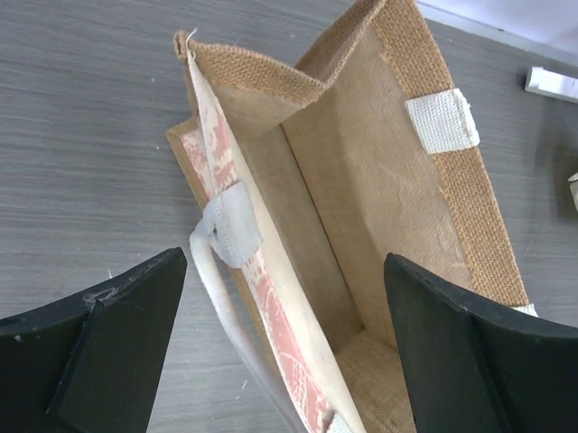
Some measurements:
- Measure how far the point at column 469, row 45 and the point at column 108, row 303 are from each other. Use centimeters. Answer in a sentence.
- The segment joining the point at column 469, row 45 and the point at column 108, row 303 has a length of 59 cm.
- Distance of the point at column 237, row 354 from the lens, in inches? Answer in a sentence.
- The point at column 237, row 354 sits 17 in from the camera.
